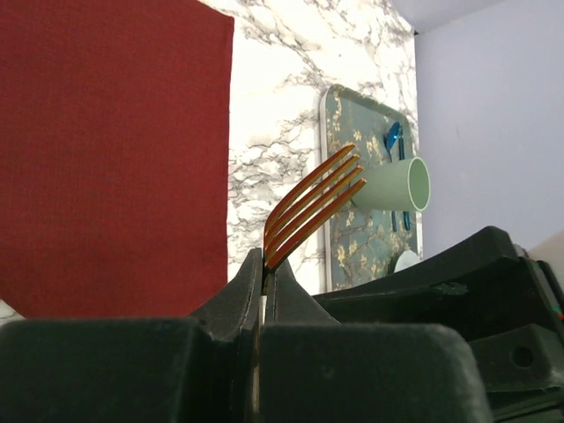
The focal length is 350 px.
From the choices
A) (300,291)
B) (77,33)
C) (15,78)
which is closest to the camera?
(300,291)

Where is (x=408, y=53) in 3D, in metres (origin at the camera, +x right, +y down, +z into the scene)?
(0.282, -0.369, 0.779)

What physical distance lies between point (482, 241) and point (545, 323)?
4.3 cm

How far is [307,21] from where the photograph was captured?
1.662ft

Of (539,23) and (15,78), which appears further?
(539,23)

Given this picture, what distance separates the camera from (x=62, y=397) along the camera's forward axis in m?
0.030

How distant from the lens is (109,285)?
11.34 inches

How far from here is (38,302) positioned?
25.0 centimetres

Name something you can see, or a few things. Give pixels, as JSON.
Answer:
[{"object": "gold fork", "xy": [313, 207]}]

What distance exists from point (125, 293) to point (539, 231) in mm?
742

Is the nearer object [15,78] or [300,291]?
[300,291]

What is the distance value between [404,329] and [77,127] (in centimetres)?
31.1

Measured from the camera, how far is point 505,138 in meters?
0.715

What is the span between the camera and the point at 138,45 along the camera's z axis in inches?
12.38

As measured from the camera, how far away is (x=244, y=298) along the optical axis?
92 mm

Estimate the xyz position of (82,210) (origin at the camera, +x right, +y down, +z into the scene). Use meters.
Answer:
(-0.162, -0.004, 0.275)

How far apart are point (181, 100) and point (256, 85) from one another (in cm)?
11.5

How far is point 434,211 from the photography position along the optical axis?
0.804m
